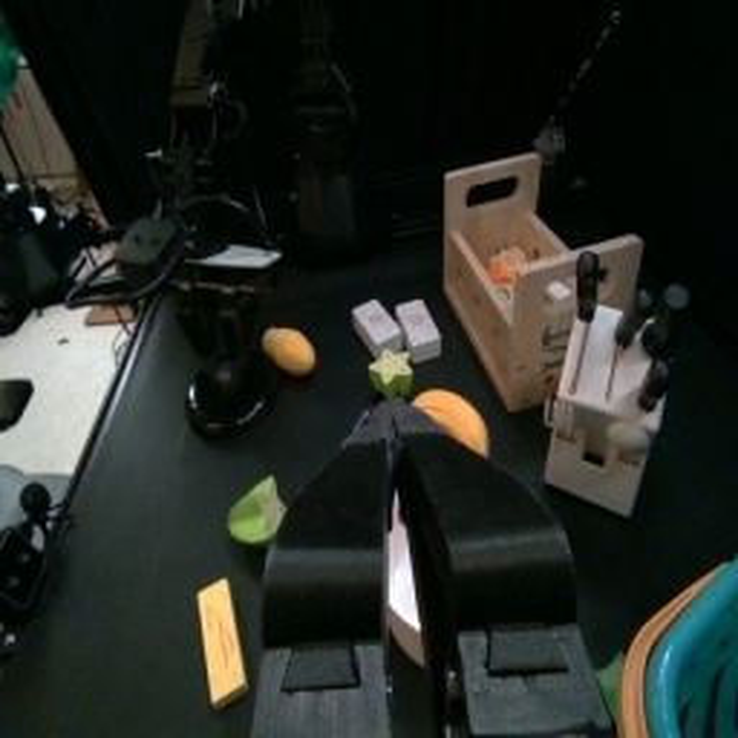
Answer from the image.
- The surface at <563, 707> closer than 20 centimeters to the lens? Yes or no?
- Yes
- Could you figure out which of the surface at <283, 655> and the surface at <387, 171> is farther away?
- The surface at <387, 171>
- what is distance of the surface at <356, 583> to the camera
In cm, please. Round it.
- 7 centimeters
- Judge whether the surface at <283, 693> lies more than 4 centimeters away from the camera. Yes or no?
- Yes
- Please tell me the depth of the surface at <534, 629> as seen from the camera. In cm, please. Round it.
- 7 centimeters
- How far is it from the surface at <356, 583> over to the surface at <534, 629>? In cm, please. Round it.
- 3 centimeters
